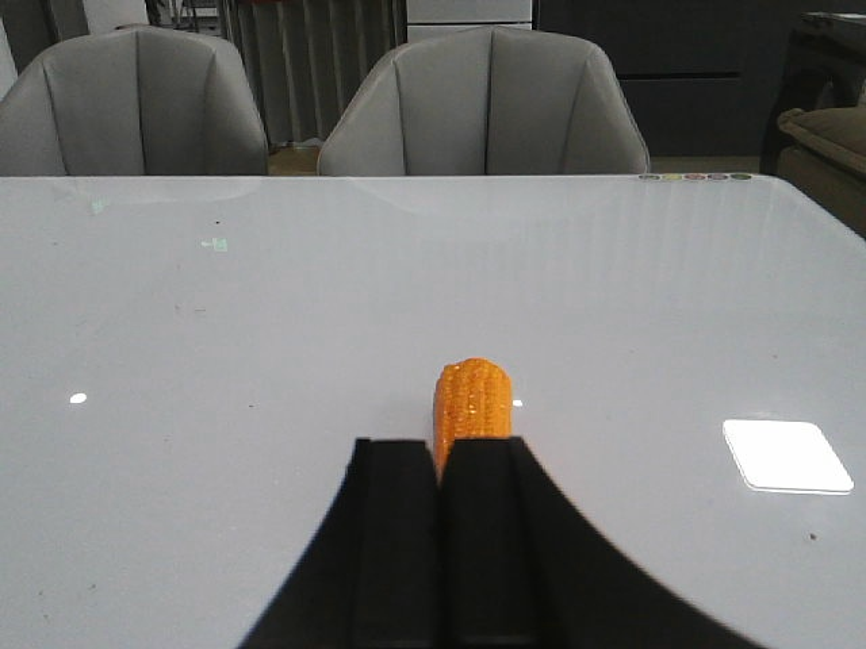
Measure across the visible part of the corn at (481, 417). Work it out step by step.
Real size: about 4.0 cm
Edges: (435, 417), (509, 417)
Size in pixels = 509 - 435 = 74 px
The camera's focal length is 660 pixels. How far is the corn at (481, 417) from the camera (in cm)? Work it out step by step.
Depth = focal length * real size / size in pixels = 660 * 4.0 / 74 = 35.7 cm
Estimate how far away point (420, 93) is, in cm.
101.0
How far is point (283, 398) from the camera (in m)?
0.446
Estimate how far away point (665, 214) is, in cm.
74.1
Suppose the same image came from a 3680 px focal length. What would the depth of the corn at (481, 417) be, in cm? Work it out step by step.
Depth = focal length * real size / size in pixels = 3680 * 4.0 / 74 = 198.9 cm
